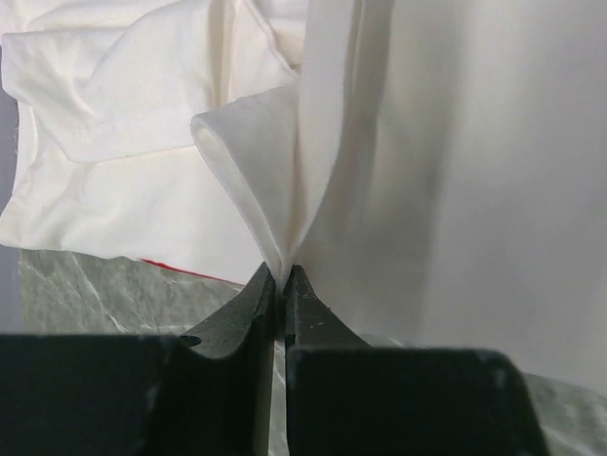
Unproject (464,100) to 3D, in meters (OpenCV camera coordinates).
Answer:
(0.068, -0.054, 0.161)

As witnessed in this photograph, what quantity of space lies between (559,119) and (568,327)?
0.083 meters

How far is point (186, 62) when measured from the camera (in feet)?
0.664

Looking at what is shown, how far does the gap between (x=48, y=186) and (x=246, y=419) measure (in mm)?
317

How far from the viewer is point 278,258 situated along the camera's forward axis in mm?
132

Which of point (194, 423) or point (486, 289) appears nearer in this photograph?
point (194, 423)

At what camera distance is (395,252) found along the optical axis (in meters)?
0.184

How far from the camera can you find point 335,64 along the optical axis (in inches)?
6.43

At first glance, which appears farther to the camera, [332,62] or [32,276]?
[32,276]

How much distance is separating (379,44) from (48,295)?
1.172ft

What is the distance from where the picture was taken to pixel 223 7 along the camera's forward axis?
0.194 m

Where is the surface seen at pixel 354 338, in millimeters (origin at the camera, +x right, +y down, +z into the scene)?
(11, 23, 79)

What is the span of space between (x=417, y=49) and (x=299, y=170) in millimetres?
77

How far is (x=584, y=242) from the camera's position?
0.147 metres

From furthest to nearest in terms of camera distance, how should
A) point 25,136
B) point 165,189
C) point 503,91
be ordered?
point 25,136, point 165,189, point 503,91

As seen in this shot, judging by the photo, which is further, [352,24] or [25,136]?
[25,136]

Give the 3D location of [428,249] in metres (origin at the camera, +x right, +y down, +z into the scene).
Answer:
(0.058, 0.010, 0.177)

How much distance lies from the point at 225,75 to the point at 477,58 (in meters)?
0.126

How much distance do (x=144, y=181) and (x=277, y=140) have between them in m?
0.145

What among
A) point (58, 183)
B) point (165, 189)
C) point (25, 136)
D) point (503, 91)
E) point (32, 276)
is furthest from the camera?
point (32, 276)

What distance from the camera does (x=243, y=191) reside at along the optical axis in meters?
0.134

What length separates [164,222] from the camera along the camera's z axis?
0.258 m

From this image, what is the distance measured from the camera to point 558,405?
166 mm
